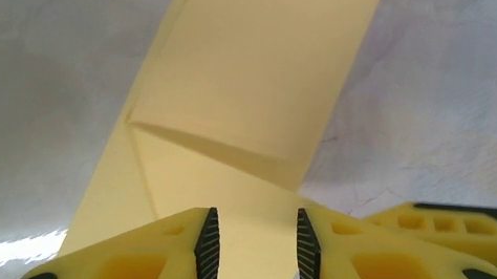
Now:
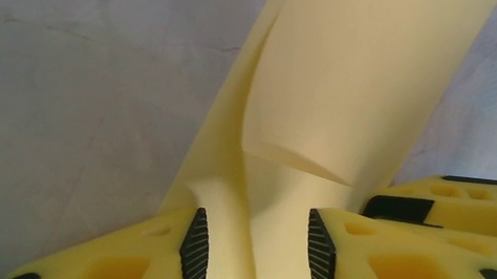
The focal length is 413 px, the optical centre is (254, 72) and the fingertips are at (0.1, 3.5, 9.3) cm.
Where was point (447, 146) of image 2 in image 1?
[359, 134]
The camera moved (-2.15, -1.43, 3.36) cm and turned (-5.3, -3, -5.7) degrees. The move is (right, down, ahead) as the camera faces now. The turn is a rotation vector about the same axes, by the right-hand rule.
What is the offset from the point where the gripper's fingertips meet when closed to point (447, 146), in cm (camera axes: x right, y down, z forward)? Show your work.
In image 1: (359, 134)
Lens distortion: small
Without the rotation = (359, 134) rotated by (5.3, 3, 5.7) degrees = (376, 107)
Shift in x = 376 - 447 = -71 px
Pixels from centre = 376 - 254 = 122 px
Depth = (focal length · move right - pixels from centre · move ahead) / shift = (413 · (-2.15) - 122 · 3.36) / (-71) = (-887.95 - 409.92) / (-71) = -1297.87 / (-71) = 18.3 cm
Right of the camera = (x - centre x) · depth / focal length = (447 - 254) · 18.3 / 413 = 8.6 cm
Down from the camera = (y - centre y) · depth / focal length = (146 - 72) · 18.3 / 413 = 3.3 cm
Offset = (right, down, depth) - fingertips = (8.6, 3.3, 18.3) - (0.1, 3.5, 9.3) = (8.5, -0.2, 9.0) cm
Between the fingers? no
